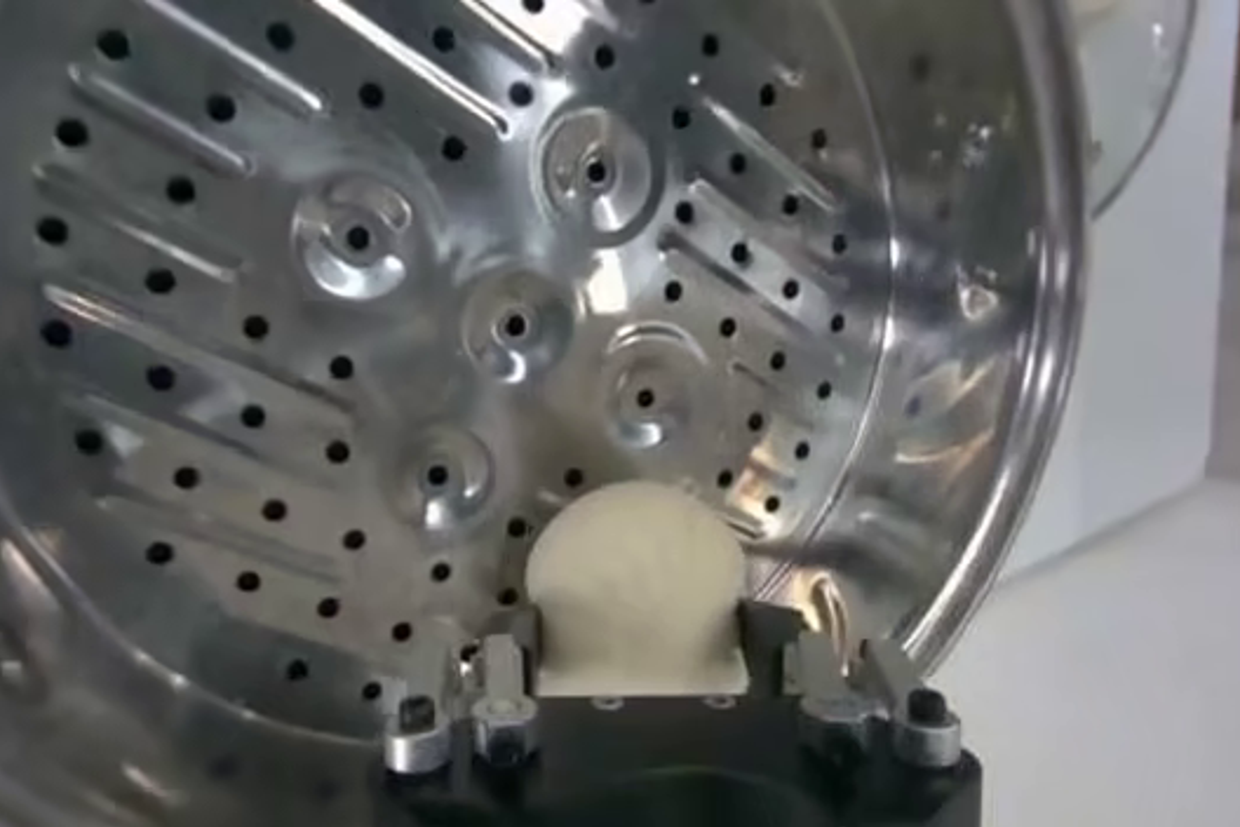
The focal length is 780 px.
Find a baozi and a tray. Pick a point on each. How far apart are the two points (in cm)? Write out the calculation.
Baozi: pixel (632, 593), depth ≈ 23.4 cm
Tray: pixel (325, 306), depth ≈ 21.3 cm
Offset across the image ≈ 11.9 cm
Depth offset = 23.4 - 21.3 = 2.1 cm
Distance = √(offset across the image² + depth offset²) = √(11.9² + 2.1²) = 12.1 cm
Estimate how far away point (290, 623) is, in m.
0.232
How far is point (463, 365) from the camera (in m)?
0.233
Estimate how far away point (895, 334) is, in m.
0.287
